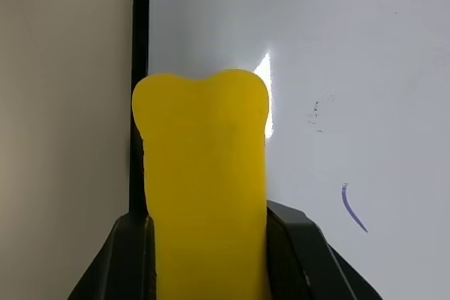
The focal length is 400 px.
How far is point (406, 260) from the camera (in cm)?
11.2
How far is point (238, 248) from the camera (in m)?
0.084
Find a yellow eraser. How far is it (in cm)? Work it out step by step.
Pixel: (200, 126)
Edge pixels: (153, 220), (265, 216)
Size in the image = sqrt((265 - 153)^2 + (220 - 216)^2) = 112 px
Actual size: about 2.4 cm
Depth = focal length * actual size / size in the image = 400 * 2.4 / 112 = 8.6 cm
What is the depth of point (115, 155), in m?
0.113
